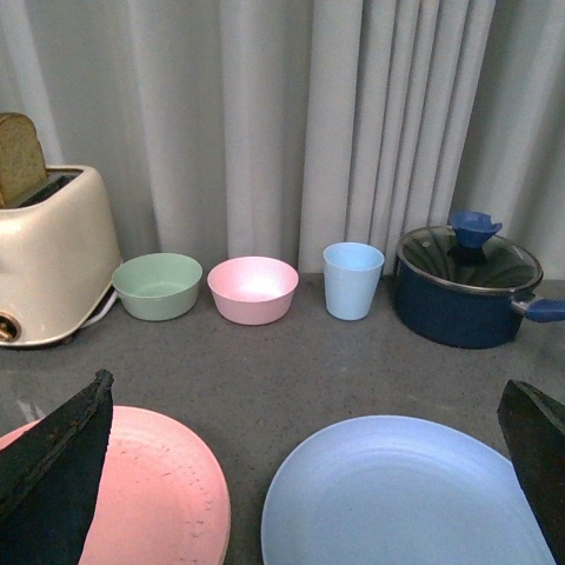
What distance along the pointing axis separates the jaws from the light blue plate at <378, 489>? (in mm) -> About 177 millimeters
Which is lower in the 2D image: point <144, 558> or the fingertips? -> Point <144, 558>
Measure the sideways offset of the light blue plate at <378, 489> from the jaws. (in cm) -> 8.8 centimeters right
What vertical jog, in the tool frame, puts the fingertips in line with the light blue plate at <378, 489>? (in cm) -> 27.0 centimeters down
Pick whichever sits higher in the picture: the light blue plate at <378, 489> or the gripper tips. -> The gripper tips
